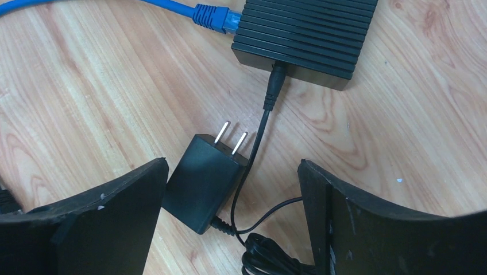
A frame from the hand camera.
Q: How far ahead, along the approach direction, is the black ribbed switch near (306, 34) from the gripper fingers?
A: 39 millimetres.
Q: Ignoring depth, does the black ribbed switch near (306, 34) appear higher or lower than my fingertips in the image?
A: Higher.
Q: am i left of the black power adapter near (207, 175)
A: No.
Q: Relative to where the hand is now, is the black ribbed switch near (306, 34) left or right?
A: Right.
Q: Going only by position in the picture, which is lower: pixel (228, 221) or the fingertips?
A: Pixel (228, 221).
